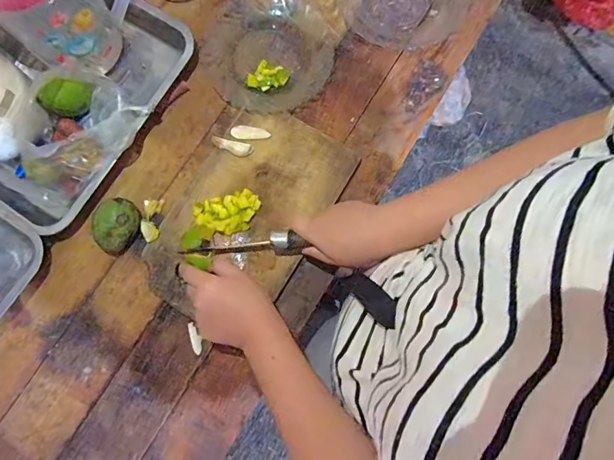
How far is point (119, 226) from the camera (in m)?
0.519
